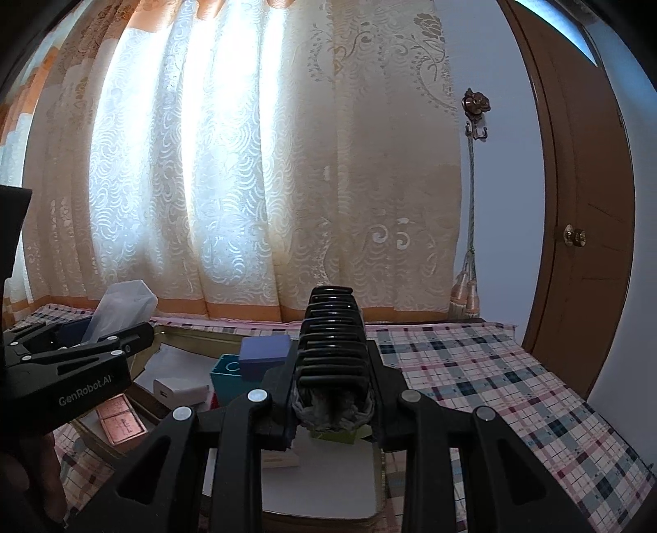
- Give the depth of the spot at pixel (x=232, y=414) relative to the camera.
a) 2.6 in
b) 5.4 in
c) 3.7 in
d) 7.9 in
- a
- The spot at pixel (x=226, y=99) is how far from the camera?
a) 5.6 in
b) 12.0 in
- b
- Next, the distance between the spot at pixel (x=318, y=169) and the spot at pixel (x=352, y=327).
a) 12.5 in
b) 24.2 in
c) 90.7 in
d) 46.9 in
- a
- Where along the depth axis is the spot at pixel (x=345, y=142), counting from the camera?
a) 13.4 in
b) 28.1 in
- a
